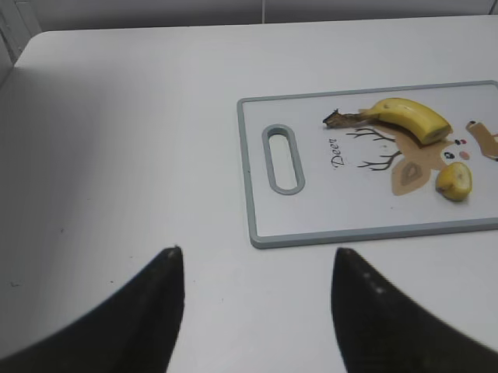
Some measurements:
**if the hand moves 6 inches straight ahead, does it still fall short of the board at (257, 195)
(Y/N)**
Y

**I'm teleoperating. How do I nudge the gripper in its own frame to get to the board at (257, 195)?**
0.1 inches right, 3.7 inches down and 11.0 inches forward

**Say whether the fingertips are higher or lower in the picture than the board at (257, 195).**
lower

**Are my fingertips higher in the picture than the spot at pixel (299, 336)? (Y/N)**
Y

